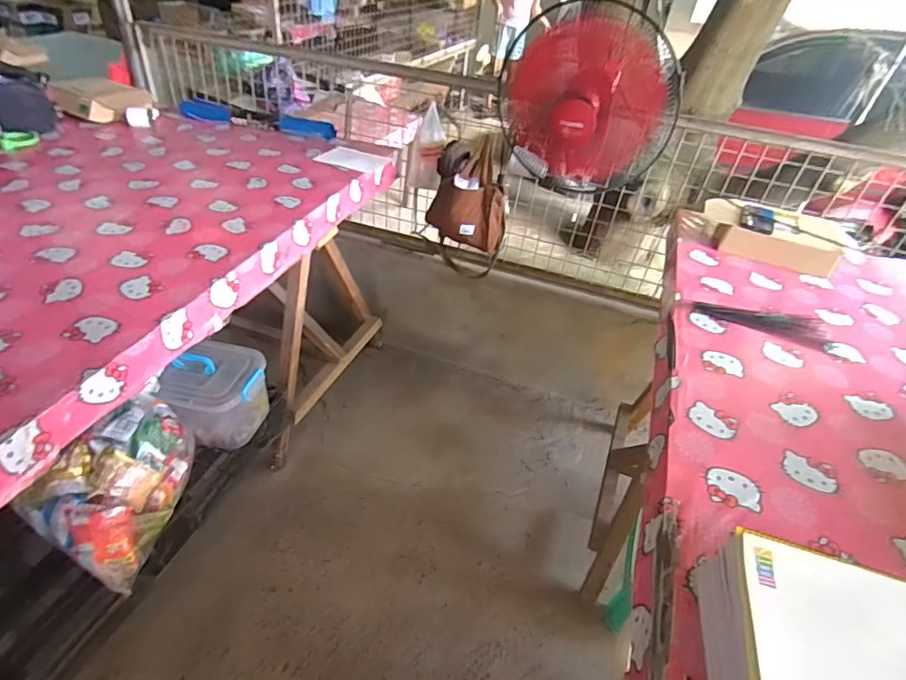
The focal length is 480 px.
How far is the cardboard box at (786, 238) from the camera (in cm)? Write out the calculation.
Edge pixels: (702, 210), (852, 249)
Actual size ≈ 42.2 cm
Size in the image = √((852 − 702)² + (249 − 210)²) = 155 px
Distance = focal length × actual size / size in the image = 480 × 42.2 / 155 = 130.7 cm
